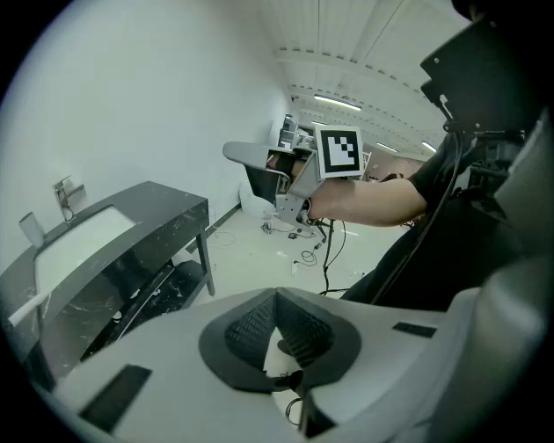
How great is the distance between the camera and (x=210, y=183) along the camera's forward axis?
1.545m

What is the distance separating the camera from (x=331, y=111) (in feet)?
16.657

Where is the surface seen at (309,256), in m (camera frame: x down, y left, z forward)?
(0.560, -0.529, 2.059)

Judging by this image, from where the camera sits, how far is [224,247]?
5.960ft

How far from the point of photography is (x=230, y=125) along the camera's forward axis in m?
1.533

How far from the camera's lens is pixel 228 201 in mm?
2140

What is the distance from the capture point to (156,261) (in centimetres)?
39.5

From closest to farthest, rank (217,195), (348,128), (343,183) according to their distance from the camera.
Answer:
(348,128) < (343,183) < (217,195)

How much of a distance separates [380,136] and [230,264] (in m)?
7.838

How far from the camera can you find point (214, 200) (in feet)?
5.693

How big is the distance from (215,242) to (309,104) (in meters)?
7.064

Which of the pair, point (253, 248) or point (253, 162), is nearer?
point (253, 162)

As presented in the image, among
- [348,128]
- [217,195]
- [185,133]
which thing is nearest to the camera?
[348,128]

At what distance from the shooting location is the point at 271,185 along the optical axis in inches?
8.19

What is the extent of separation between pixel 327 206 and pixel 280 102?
455.2 cm

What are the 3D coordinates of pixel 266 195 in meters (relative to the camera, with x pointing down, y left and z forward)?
(-0.045, 0.017, 0.226)

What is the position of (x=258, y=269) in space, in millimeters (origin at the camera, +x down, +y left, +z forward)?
(633, 250, 1684)

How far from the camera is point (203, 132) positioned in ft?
3.691

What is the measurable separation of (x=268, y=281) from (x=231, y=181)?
64.34 inches

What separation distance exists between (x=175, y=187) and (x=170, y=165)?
20.9 centimetres

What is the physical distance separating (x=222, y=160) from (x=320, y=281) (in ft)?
7.130

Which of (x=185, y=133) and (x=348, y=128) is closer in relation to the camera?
(x=348, y=128)

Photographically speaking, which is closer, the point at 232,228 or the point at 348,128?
the point at 348,128
